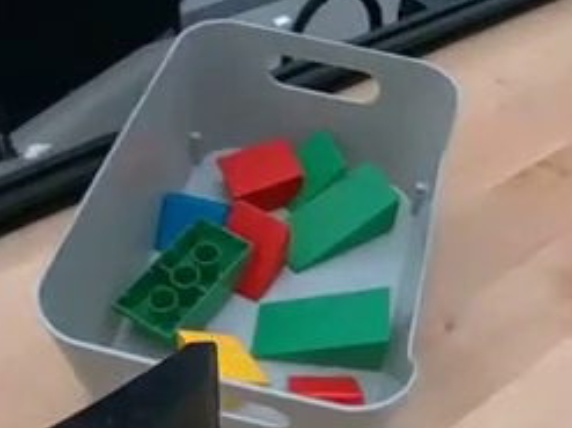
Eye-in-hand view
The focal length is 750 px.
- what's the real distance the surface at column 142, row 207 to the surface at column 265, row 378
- approx 99 mm
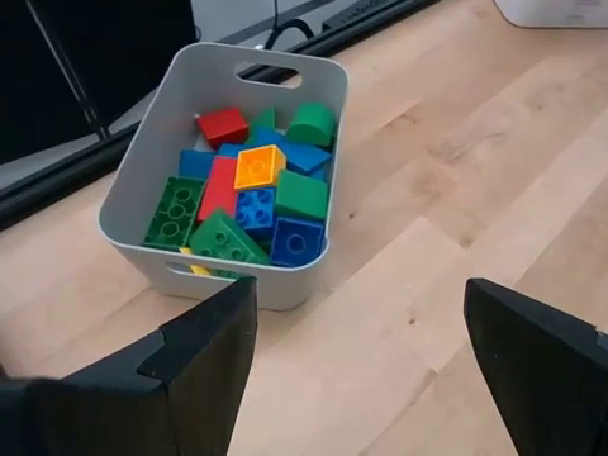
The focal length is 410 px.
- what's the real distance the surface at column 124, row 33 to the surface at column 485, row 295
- approx 1598 mm
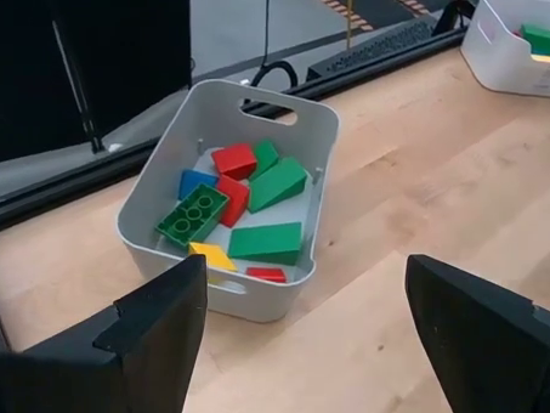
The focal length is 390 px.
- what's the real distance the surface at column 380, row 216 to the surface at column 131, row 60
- approx 1379 mm
